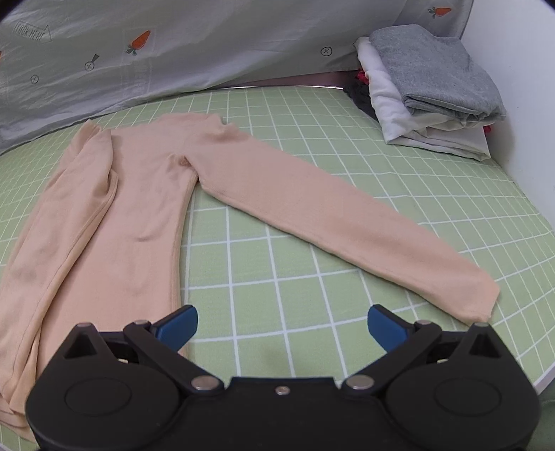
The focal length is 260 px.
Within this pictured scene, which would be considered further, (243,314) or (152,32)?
(152,32)

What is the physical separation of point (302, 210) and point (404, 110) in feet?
0.893

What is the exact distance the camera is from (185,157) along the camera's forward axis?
0.312m

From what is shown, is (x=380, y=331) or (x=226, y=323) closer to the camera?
(x=380, y=331)

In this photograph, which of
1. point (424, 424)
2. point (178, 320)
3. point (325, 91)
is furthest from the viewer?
point (325, 91)

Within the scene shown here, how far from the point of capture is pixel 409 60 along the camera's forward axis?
0.365 m

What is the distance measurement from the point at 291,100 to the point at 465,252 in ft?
1.402

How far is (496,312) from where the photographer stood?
0.634ft

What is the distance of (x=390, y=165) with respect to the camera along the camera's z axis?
0.350m

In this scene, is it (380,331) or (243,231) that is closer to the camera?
(380,331)

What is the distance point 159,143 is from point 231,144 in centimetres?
11.9

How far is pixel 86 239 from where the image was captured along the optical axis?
228 mm

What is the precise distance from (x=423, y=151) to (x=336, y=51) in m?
0.342

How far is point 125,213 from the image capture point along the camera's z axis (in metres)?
0.263

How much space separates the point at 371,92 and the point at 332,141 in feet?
0.506

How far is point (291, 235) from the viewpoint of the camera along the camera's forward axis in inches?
10.01

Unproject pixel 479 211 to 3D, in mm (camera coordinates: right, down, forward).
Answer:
(290, -25, 299)

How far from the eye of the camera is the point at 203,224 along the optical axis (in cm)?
26.1

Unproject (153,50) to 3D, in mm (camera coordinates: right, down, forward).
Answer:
(-276, -390, 442)

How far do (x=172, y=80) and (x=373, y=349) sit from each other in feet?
2.054

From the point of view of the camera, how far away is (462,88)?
0.329 m

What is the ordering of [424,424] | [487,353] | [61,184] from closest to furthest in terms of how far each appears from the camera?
[424,424] → [487,353] → [61,184]

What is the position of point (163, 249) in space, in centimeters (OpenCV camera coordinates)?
(-10.9, 2.2, 23.5)
